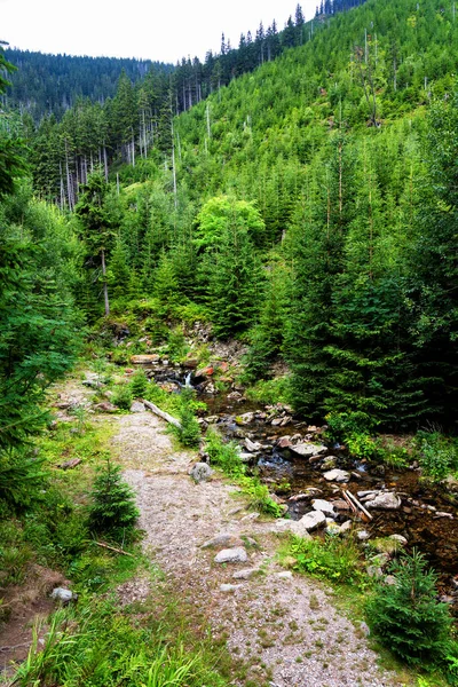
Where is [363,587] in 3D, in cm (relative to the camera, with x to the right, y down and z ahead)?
(240, 436, 653)

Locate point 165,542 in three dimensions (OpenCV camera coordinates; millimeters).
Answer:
(-1355, 4236, 7801)

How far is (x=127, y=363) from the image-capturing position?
2692 centimetres

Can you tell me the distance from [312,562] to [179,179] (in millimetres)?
61679

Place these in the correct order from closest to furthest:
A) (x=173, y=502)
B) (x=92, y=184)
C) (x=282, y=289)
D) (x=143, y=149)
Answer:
(x=173, y=502) < (x=282, y=289) < (x=92, y=184) < (x=143, y=149)

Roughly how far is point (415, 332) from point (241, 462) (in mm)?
7255

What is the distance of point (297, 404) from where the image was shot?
16.0 metres

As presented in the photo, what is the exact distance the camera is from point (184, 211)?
3997cm

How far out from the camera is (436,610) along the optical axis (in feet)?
16.1

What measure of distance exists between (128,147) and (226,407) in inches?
3132

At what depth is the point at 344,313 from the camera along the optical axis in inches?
559

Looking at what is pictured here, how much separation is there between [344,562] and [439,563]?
2.29 meters

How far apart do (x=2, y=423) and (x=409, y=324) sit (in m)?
12.9

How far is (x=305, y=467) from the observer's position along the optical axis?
40.4ft

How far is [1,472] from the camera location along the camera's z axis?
14.4 feet

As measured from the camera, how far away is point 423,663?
16.2 feet

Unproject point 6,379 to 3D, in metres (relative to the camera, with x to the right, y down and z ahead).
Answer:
(-3.28, 0.53, 5.39)

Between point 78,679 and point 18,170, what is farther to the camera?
point 18,170

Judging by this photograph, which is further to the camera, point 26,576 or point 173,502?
point 173,502

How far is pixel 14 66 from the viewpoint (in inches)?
187

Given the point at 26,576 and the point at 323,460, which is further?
the point at 323,460

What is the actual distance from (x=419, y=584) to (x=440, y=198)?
11911 millimetres

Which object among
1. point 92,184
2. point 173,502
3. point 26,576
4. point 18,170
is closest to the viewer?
point 18,170
